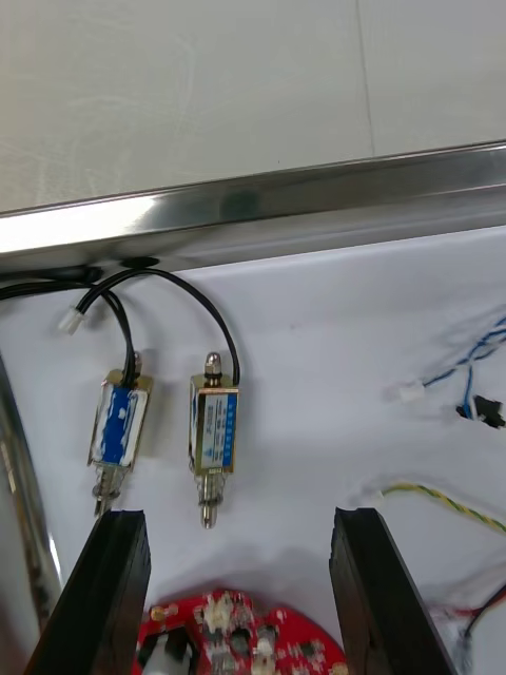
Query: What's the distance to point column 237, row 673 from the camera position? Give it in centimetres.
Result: Looks like 15.4 cm.
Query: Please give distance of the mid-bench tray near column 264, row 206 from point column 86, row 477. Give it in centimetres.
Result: Around 11.5 cm.
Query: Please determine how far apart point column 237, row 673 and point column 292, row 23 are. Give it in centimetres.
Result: Around 23.0 cm, point to point.
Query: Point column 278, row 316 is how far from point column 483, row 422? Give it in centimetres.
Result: Approximately 8.5 cm.
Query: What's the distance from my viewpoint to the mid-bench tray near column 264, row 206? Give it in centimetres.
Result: It's about 11.0 cm away.
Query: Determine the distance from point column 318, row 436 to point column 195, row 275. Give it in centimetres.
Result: About 7.2 cm, straight-line.
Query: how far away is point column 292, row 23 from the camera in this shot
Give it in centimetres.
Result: Around 13.2 cm.
